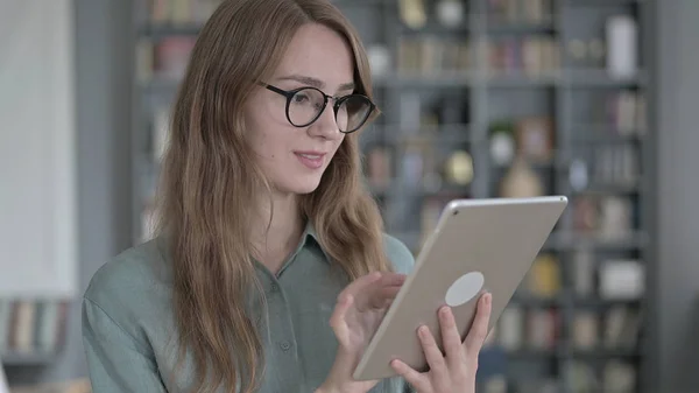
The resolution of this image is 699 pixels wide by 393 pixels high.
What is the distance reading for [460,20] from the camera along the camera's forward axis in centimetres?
670

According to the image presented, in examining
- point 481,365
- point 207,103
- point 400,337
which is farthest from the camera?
point 481,365

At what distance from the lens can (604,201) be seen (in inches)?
267

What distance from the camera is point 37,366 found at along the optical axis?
6.43 metres

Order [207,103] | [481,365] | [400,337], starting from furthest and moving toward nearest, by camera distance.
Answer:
1. [481,365]
2. [207,103]
3. [400,337]

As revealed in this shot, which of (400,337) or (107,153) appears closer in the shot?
(400,337)

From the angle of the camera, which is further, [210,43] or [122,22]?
[122,22]

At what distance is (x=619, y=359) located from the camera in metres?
6.90

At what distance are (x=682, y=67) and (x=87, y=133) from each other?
3.71 meters

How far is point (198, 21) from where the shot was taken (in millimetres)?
6566

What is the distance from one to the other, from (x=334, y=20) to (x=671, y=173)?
5.36m

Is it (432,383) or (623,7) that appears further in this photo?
(623,7)

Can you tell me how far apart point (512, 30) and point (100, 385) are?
5650mm

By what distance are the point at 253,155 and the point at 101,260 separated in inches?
203

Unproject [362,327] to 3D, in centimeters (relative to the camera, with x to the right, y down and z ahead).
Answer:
(2, 18, 150)

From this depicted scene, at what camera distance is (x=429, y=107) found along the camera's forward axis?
6875 mm

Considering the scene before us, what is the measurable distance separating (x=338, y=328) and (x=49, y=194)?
5.10m

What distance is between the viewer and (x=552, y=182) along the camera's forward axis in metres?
6.88

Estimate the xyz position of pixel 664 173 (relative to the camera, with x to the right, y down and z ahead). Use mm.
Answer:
(1963, -145, 6637)

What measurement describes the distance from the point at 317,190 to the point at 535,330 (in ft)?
16.8

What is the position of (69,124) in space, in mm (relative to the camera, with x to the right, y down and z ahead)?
(-1659, -428, 6309)

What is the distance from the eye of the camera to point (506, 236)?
1447 millimetres

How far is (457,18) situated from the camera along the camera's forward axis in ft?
21.8
